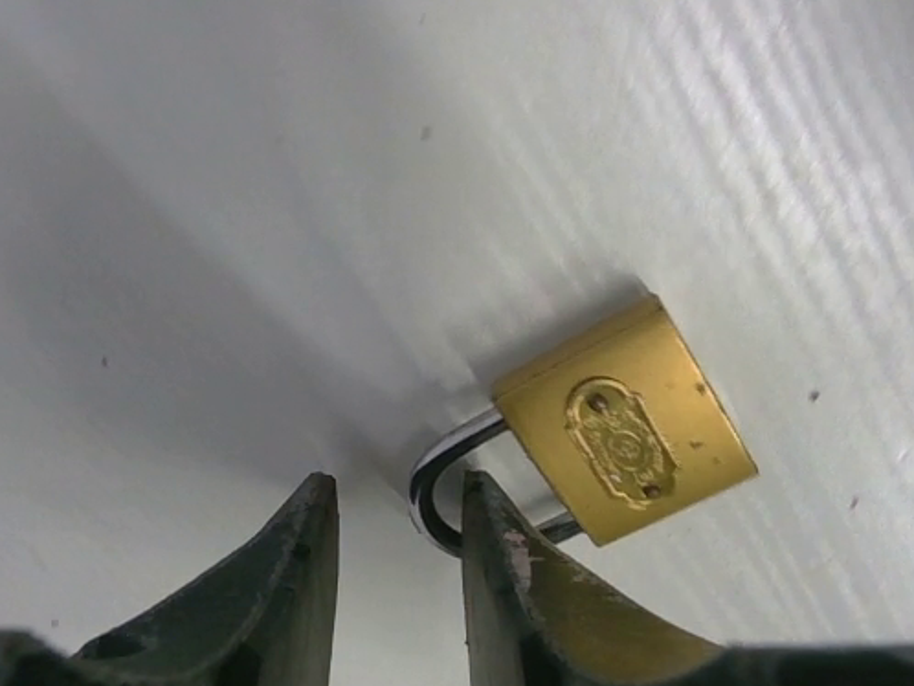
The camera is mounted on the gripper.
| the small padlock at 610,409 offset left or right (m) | 0.04 to the right |
